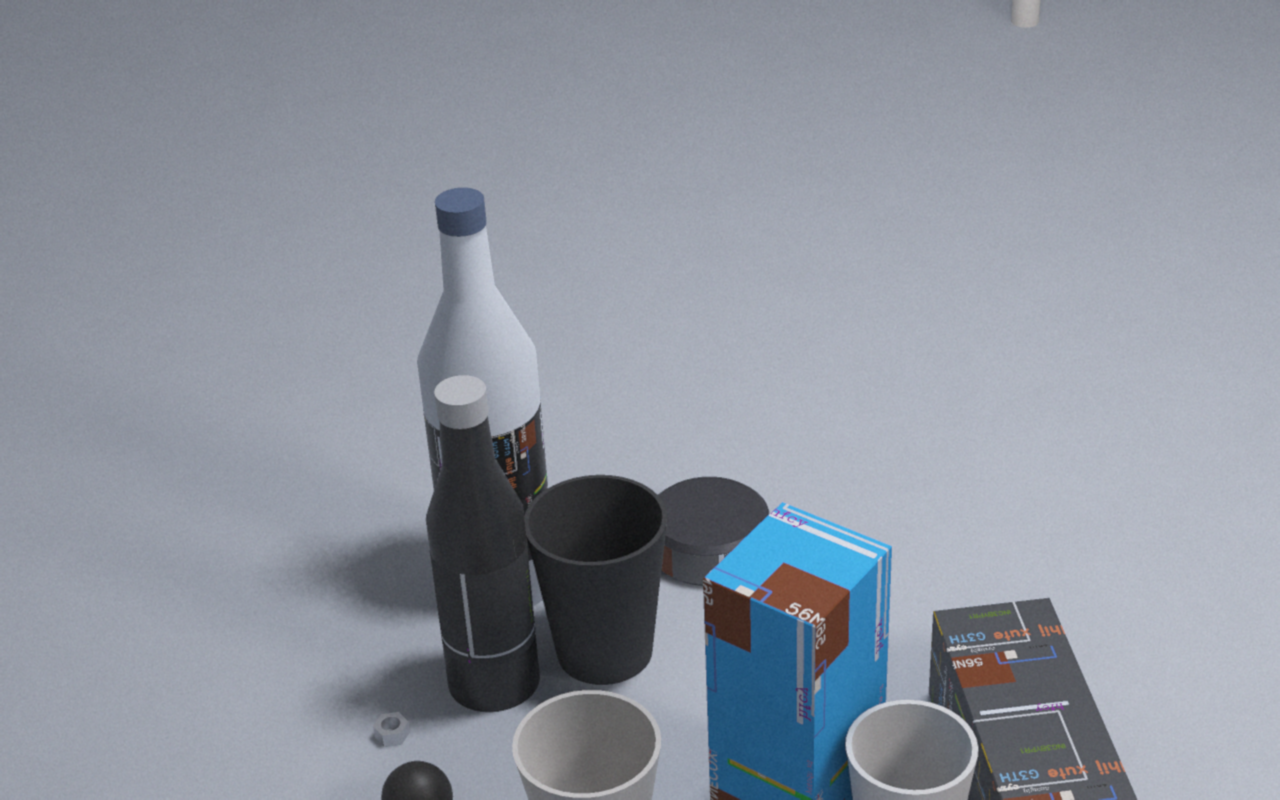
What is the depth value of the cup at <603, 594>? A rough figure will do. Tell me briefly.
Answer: Roughly 1.2 m from the viewpoint.
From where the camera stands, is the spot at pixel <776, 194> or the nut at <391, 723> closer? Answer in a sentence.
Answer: I'd say the nut at <391, 723>.
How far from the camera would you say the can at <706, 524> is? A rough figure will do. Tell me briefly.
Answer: Somewhere near 1.4 m.
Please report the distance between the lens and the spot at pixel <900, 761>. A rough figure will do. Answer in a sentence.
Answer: It's 1.2 m away.
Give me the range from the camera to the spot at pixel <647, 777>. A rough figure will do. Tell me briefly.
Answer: 1.1 m or so.
